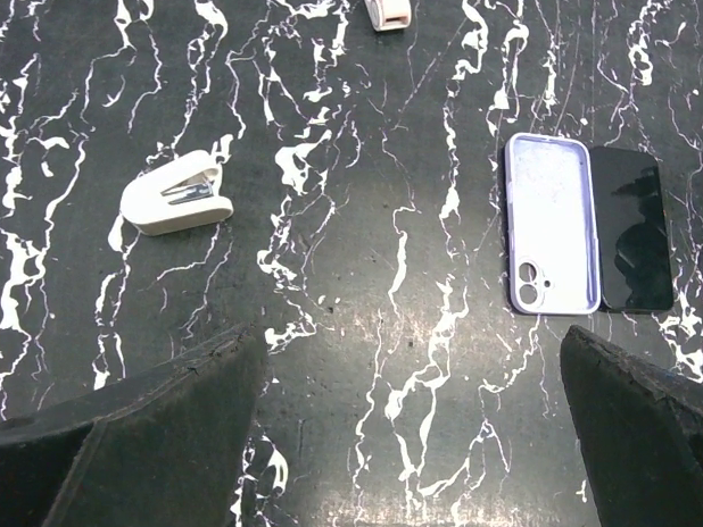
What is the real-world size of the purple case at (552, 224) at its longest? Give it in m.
Approximately 0.153 meters.
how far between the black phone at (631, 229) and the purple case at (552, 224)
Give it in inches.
2.9 inches
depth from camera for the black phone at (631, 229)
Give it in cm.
The depth is 42.0 centimeters.
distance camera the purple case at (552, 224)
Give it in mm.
The purple case at (552, 224) sits about 406 millimeters away.
